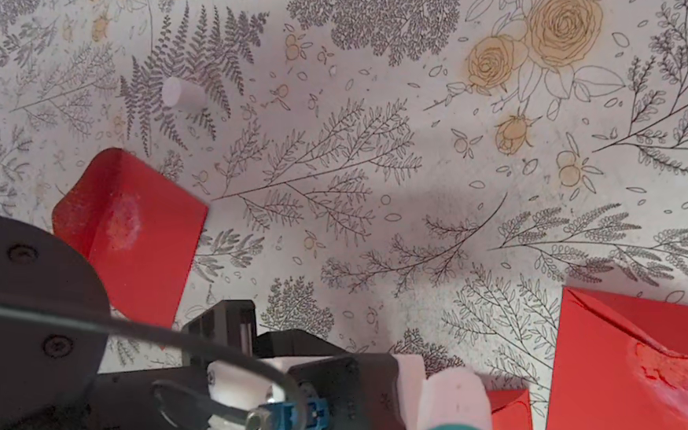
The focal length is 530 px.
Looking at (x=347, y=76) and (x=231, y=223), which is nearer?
(x=347, y=76)

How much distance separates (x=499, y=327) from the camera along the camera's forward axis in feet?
0.870

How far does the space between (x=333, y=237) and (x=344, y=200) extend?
0.022 m

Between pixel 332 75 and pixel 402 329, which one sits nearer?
pixel 402 329

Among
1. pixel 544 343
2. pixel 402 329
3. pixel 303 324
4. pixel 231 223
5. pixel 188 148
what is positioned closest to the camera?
pixel 544 343

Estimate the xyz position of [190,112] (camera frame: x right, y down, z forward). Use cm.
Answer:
(-10.5, -6.7, 42.3)

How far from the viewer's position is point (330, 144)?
1.133 ft

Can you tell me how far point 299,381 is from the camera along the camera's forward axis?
196 mm

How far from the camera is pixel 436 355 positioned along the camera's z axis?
0.936 ft

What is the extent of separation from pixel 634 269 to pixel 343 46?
21.7 cm

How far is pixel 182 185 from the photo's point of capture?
1.382ft

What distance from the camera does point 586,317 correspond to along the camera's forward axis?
9.34 inches

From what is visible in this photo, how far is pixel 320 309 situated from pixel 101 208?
221mm

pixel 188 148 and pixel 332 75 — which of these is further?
pixel 188 148

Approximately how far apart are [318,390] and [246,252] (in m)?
0.192

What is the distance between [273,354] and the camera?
0.227 m

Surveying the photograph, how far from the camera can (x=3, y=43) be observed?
57.8cm

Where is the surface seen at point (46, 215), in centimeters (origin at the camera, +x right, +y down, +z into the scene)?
(-24.6, 0.4, 51.5)

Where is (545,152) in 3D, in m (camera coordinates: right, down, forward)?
(0.105, -0.030, 0.263)

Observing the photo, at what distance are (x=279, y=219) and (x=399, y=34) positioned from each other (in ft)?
0.435

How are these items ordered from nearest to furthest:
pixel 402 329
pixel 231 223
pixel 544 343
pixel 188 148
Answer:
1. pixel 544 343
2. pixel 402 329
3. pixel 231 223
4. pixel 188 148

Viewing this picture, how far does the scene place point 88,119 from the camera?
493 mm

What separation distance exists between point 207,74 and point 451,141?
0.664 ft
